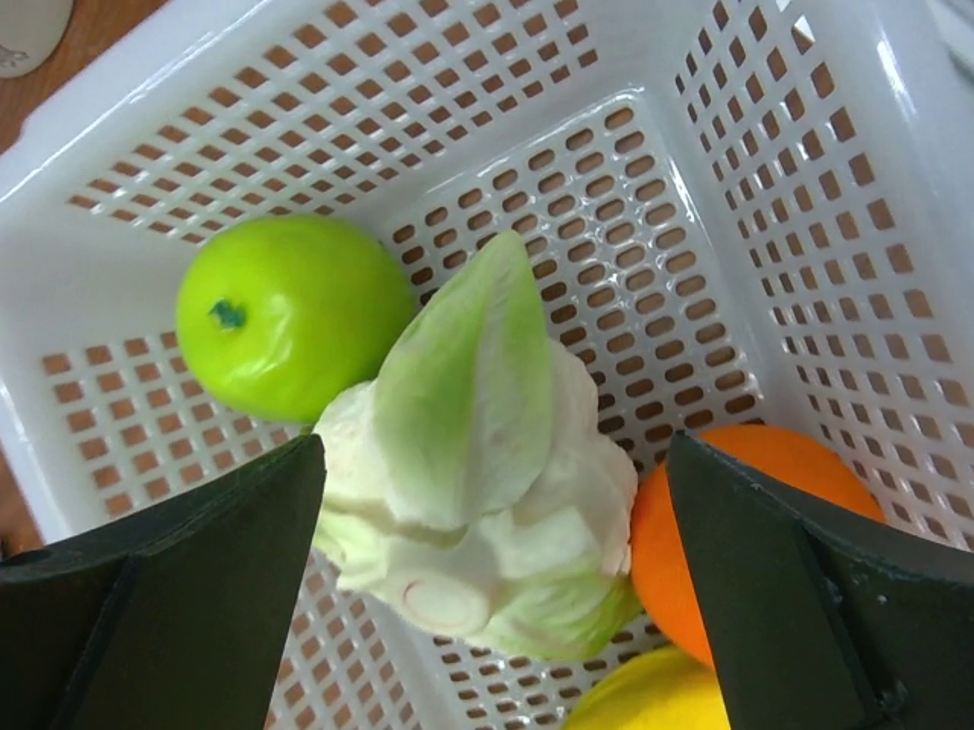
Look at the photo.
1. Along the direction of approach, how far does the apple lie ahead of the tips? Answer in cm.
5
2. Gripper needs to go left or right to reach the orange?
right
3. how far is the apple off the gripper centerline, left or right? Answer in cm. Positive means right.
-6
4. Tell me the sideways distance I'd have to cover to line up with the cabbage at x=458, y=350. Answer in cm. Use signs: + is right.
-1
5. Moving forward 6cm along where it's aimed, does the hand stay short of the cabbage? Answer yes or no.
no
